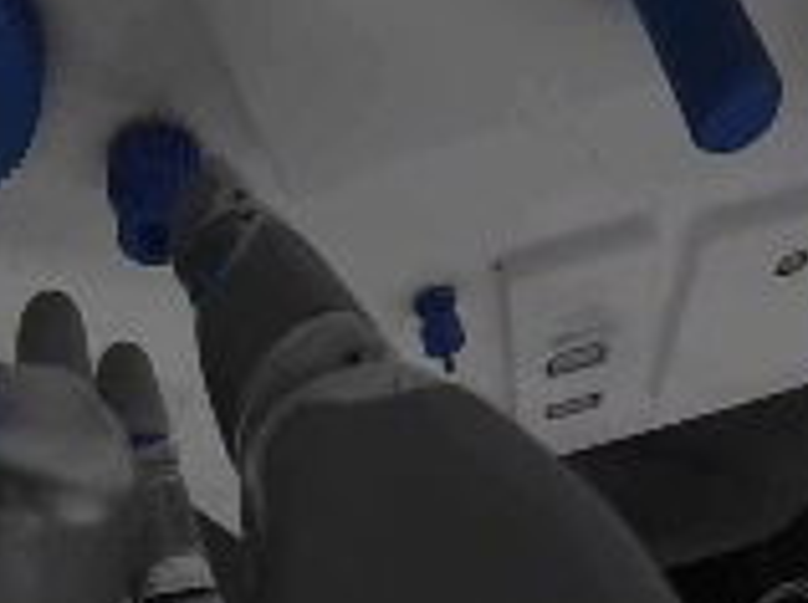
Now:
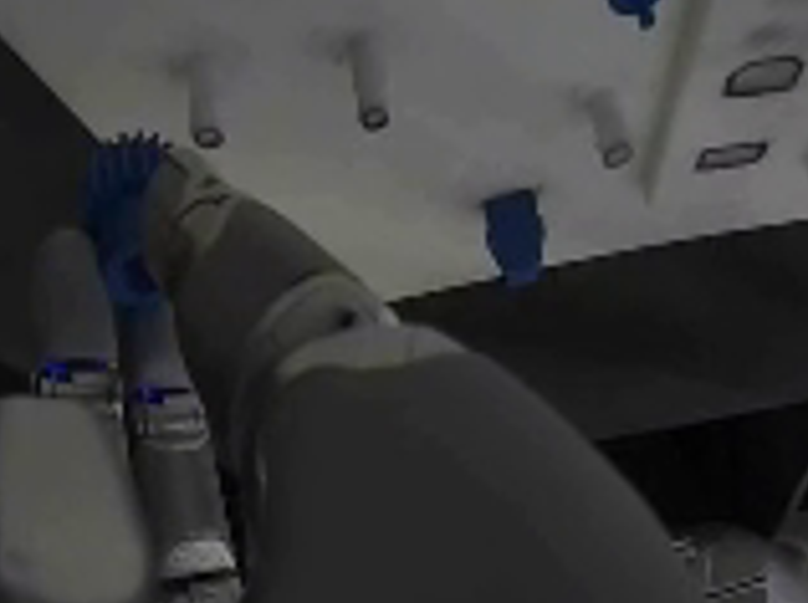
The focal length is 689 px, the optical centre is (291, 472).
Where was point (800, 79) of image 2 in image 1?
[607, 354]
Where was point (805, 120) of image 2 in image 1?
[631, 370]
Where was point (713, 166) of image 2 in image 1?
[560, 414]
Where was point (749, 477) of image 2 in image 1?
out of view
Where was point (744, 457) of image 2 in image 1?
[730, 588]
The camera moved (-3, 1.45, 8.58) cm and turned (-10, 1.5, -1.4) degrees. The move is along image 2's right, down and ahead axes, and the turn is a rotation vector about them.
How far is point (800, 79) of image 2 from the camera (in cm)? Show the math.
Same point in image 1: (607, 354)
Lens distortion: too large to triangulate
Depth ≈ 15.6 cm
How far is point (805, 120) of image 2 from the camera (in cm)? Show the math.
Same point in image 1: (631, 370)
Lens distortion: too large to triangulate
Depth ≈ 17.3 cm
